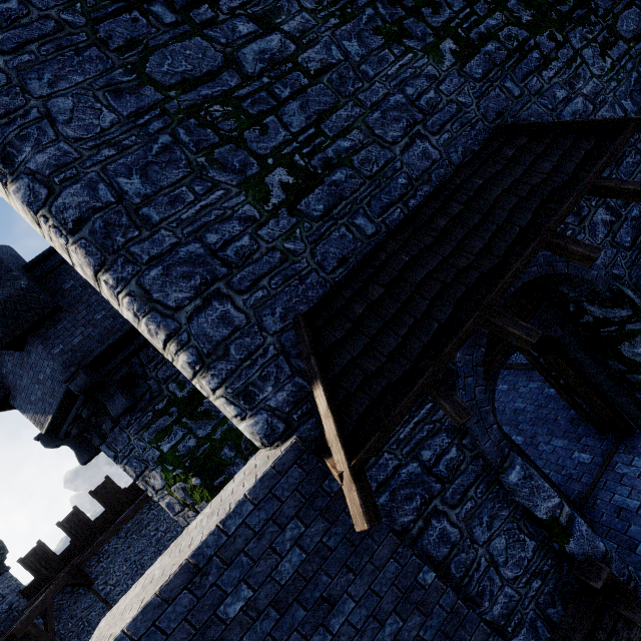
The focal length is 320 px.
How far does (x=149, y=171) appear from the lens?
3.64 metres

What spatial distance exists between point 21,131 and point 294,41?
343cm

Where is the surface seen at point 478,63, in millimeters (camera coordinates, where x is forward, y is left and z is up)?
(4918, -2421, 3942)

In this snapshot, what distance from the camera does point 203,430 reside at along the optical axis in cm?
790

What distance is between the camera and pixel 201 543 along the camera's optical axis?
10.3ft

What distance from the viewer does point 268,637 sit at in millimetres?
3164

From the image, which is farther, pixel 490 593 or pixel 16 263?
pixel 16 263

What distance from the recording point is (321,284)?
3.89 m

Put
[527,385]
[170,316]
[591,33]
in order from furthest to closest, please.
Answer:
[527,385], [591,33], [170,316]

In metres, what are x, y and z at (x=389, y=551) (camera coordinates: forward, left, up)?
(3.52, -0.75, -2.54)

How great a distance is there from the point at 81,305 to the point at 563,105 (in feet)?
33.0

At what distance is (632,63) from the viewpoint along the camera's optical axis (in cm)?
569

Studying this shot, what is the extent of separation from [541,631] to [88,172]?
296 inches

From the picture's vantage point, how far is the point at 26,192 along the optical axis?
11.4 feet

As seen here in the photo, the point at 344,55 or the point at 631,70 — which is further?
the point at 631,70

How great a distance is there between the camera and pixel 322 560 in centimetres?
336

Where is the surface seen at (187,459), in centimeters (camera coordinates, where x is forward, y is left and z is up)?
(783, 324, -339)

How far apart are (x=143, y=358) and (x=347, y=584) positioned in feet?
21.9

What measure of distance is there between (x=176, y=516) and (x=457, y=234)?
394 inches

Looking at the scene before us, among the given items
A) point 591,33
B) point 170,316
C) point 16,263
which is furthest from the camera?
point 16,263

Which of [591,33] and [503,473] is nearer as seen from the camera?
[503,473]

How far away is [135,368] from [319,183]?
648 centimetres

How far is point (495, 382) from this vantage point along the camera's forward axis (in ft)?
16.3
